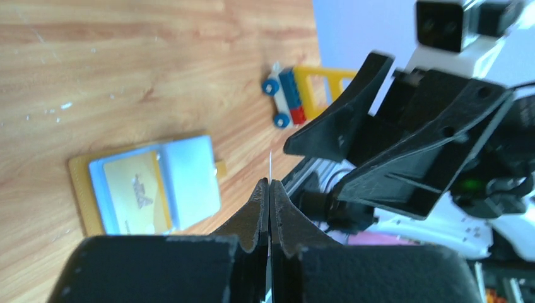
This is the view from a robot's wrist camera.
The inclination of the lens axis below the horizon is 33°.
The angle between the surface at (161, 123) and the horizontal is 0°.
